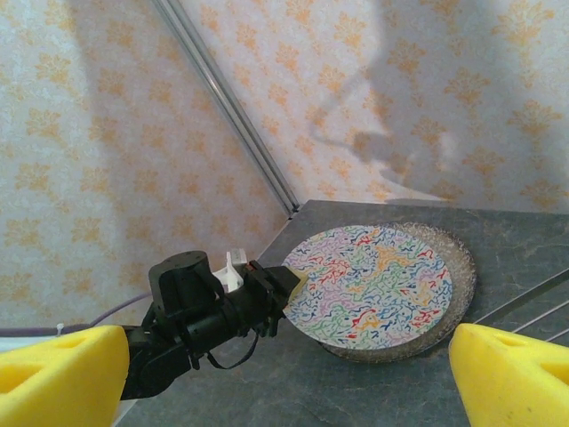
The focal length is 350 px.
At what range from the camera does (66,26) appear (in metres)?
0.598

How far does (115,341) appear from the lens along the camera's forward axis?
3.42 inches

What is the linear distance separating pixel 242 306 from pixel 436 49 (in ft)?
1.406

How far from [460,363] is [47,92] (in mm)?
715

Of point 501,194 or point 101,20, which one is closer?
point 501,194

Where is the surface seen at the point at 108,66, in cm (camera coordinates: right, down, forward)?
(-33.5, -27.0, 64.4)

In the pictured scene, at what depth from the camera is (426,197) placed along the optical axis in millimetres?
651

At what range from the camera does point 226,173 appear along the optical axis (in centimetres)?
82.6

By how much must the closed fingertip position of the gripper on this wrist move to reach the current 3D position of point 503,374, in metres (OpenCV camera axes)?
(0.045, -0.001, -0.021)

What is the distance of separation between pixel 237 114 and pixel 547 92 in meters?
0.587

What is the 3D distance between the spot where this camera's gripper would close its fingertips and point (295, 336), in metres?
0.510

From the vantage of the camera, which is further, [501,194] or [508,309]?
[501,194]

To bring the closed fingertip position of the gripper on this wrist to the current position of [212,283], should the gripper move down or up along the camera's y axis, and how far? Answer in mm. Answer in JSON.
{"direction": "down", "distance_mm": 51}

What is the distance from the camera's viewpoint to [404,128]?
0.581 metres

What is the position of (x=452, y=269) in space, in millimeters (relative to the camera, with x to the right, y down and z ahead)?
(239, 85, 502)

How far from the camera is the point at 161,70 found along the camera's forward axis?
2.325ft

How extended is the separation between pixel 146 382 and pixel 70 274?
1.203 ft

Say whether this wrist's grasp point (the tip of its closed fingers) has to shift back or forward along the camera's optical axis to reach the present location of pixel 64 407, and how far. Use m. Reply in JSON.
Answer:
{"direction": "back", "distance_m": 0.025}

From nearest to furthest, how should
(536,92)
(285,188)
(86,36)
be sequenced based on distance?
(536,92)
(86,36)
(285,188)

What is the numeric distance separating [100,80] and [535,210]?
776 millimetres

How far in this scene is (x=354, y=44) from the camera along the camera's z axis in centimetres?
53.2

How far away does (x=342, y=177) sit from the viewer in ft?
2.507

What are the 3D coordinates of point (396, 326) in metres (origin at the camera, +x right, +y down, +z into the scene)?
(0.138, 0.148, 0.442)

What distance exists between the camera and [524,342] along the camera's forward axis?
7.9 cm

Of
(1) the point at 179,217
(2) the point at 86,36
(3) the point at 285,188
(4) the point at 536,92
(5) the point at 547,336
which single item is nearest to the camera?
(5) the point at 547,336

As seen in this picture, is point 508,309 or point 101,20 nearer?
point 508,309

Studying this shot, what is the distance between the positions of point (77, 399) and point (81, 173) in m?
0.655
